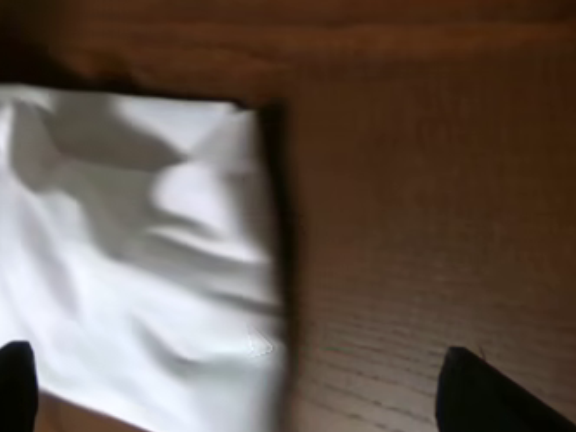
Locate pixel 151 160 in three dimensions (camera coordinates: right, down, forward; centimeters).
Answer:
(-7.8, -3.2, 31.6)

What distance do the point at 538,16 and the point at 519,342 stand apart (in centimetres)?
13.3

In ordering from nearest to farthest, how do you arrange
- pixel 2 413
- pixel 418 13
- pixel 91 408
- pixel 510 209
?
pixel 2 413, pixel 510 209, pixel 418 13, pixel 91 408

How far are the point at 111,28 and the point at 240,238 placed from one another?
0.190m

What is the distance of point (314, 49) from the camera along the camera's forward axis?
289mm

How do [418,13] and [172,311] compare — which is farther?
[172,311]

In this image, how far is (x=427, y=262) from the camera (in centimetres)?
25.6

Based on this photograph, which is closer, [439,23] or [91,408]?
[439,23]

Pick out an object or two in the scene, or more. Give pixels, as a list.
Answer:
- white shirt (35, 238)

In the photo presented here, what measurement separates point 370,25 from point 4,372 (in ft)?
0.789

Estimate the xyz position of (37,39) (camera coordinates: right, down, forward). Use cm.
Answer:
(-19.5, -13.7, 41.4)

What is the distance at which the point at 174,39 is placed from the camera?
0.340 m

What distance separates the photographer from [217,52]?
0.322 meters

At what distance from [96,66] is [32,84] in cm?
7.4

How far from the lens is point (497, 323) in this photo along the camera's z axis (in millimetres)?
240

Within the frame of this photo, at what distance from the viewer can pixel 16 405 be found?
0.278 ft

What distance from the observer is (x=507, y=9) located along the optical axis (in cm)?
24.3

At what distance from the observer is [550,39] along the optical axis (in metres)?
0.234
